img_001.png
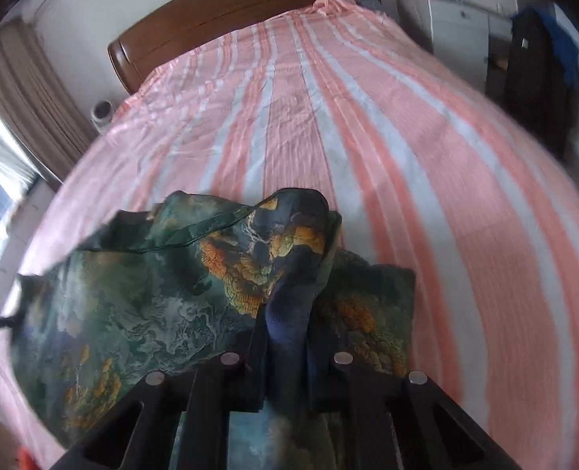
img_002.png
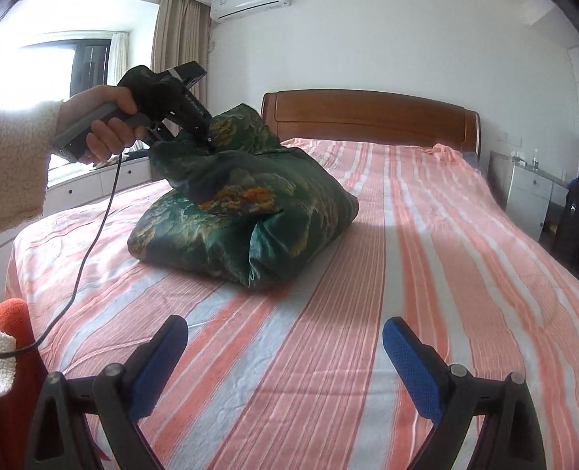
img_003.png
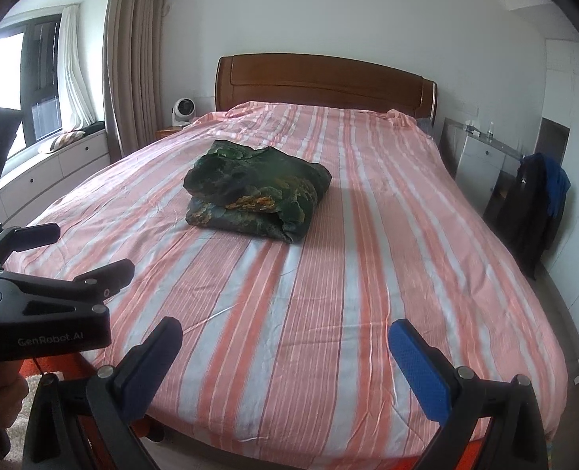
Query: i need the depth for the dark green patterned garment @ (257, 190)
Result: 0.472 m
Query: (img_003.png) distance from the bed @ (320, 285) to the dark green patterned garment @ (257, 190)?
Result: 0.221 m
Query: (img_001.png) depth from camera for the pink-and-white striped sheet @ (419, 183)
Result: 0.219 m
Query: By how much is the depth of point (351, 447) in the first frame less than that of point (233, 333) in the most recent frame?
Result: 0.262 m
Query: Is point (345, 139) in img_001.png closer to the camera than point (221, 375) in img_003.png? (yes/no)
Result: no
